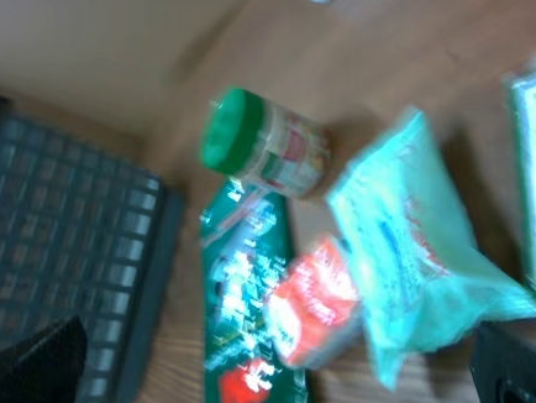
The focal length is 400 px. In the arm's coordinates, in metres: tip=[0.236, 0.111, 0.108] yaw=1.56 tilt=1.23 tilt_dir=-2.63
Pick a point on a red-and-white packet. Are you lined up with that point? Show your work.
Red-and-white packet: at (314, 322)
Going straight down, the gripper lands at: (533, 372)
Error right in the picture ≈ -0.101 m
Error up in the picture ≈ 0.033 m
Picture right, in the arm's axes = (cos(yaw), sin(yaw)) = (cos(1.56), sin(1.56)) = (0.011, 1.000)
Picture up, in the arm's axes = (-sin(yaw), cos(yaw)) = (-1.000, 0.011)
Move = error right × picture right + error up × picture up = -0.101 × (0.011, 1.000) + 0.033 × (-1.000, 0.011) = (-0.034, -0.101) m
New position = tip + move = (0.236, 0.111) + (-0.034, -0.101) = (0.202, 0.010) m
Distance to move = √((-0.034)² + (-0.101)²) = 0.107 m
Lined up (within 0.02 m)? 0.107 ≥ 0.02, so no
